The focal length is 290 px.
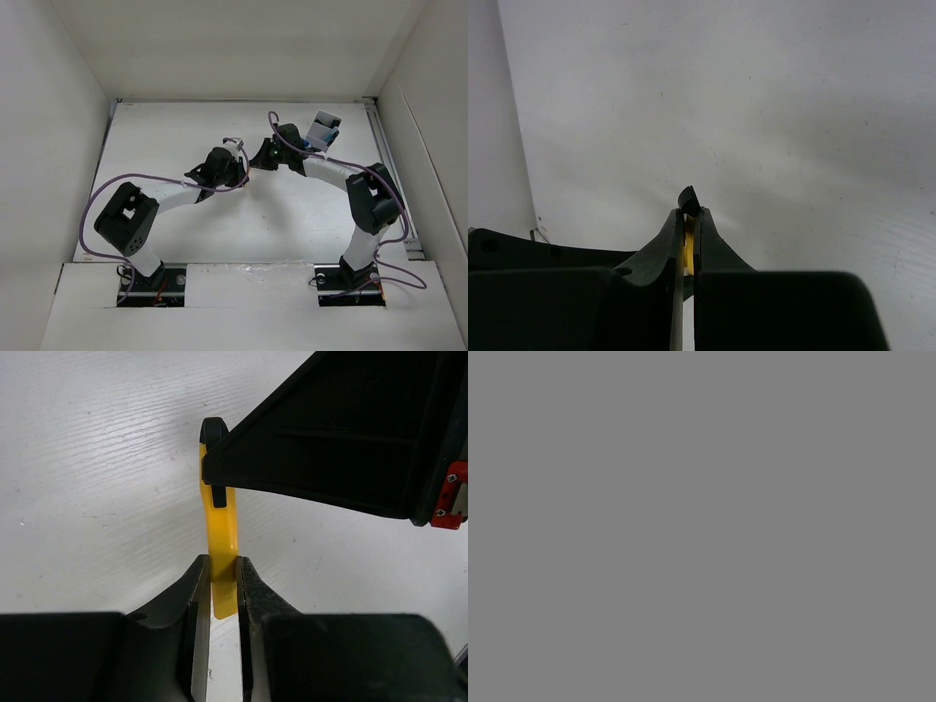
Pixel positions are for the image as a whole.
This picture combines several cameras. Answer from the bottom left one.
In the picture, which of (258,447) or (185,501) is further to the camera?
(185,501)

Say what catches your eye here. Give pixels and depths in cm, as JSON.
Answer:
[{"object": "short yellow stick", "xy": [221, 526], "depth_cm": 14.1}]

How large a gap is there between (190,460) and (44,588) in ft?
0.415

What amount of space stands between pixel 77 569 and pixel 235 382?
180mm

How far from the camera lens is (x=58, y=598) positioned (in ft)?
0.572

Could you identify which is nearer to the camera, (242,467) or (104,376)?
(242,467)

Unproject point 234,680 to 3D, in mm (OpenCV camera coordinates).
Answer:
(-2, 118, 223)

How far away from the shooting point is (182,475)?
0.208 metres

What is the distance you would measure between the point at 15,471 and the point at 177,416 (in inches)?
4.22

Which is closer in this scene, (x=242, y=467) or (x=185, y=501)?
(x=242, y=467)

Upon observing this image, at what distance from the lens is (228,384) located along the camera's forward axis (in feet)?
0.732

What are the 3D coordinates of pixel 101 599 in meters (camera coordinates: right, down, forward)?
(-0.087, 0.045, 0.185)

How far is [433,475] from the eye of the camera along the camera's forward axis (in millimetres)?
80

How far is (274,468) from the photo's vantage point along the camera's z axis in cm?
11.4

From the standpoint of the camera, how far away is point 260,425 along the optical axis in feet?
0.364

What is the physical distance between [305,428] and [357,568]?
0.695 ft

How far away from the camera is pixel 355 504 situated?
0.099 metres

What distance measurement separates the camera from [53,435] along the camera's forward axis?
174 mm
